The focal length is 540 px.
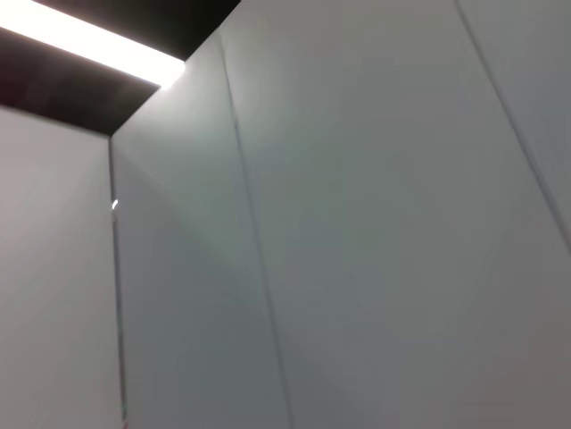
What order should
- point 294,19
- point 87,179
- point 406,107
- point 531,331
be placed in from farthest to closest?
point 87,179 → point 294,19 → point 406,107 → point 531,331

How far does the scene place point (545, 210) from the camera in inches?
18.38

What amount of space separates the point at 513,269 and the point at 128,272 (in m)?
0.696

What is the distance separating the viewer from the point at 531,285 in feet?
1.527

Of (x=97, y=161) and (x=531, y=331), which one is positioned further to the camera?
(x=97, y=161)

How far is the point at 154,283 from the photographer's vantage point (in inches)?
35.49

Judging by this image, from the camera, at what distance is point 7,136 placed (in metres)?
0.956

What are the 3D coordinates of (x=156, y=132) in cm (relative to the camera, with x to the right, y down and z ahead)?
(-24.4, -15.0, 97.9)

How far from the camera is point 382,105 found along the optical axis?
24.14 inches

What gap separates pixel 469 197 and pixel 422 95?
0.128m

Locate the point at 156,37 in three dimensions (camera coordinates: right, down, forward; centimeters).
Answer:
(-60.3, -79.4, 243.4)

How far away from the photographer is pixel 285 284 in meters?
0.680

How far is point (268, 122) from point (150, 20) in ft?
6.132

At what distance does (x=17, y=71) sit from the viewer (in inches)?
85.70

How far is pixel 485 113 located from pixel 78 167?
0.787 m

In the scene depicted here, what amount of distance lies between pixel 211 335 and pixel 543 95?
0.524 m

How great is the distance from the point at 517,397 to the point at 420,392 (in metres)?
0.093

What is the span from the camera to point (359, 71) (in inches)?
25.45

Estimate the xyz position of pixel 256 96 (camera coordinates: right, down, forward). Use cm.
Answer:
(-5.1, -17.3, 78.4)

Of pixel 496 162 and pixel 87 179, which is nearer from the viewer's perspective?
pixel 496 162

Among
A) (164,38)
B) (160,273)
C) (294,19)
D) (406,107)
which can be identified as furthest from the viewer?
(164,38)

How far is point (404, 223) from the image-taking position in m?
0.567
